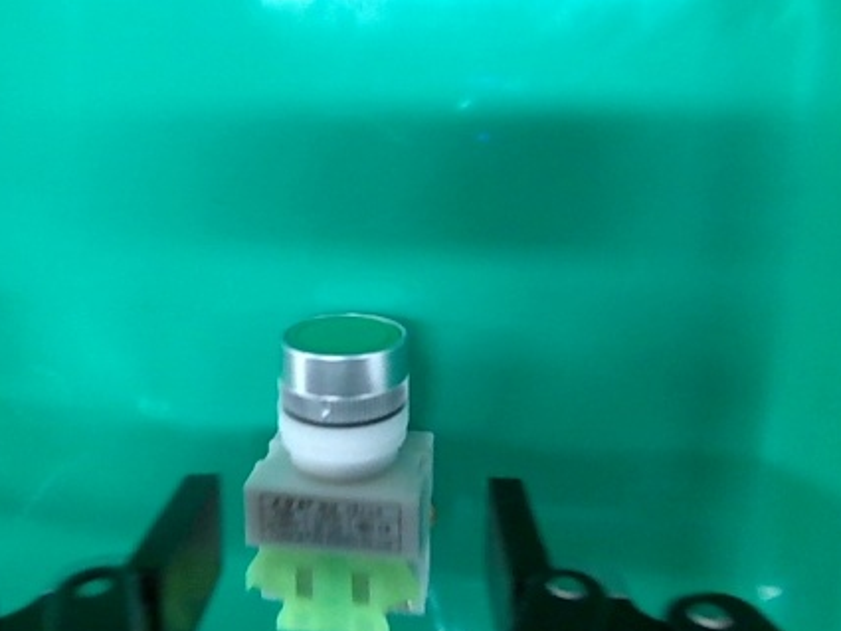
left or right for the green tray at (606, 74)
right
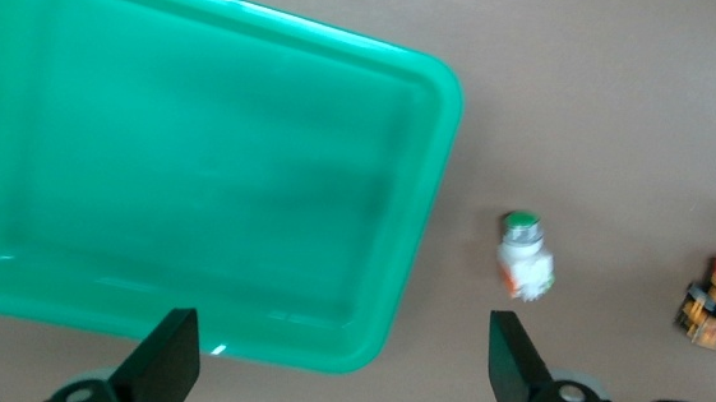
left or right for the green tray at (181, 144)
left
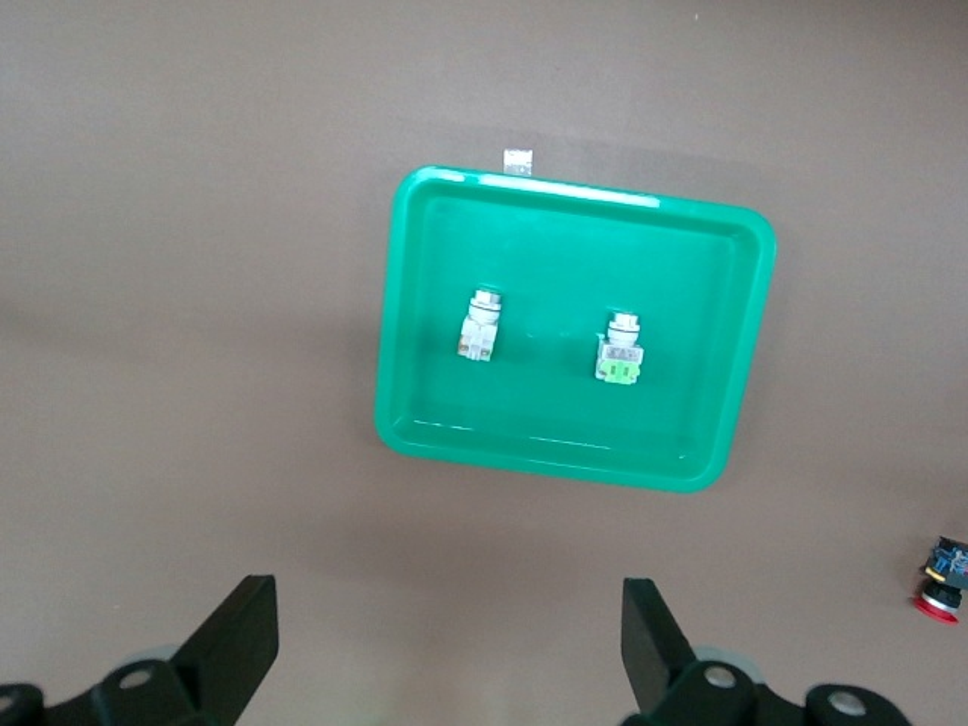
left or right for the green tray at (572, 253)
right
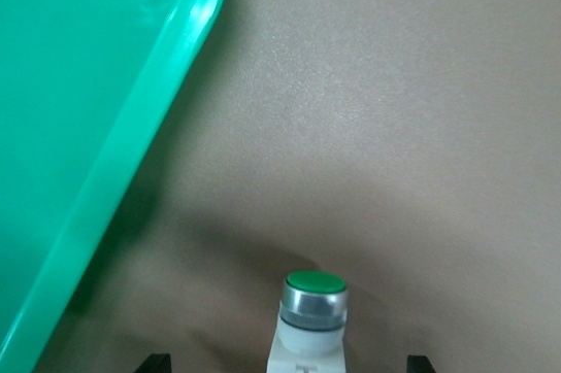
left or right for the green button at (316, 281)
right
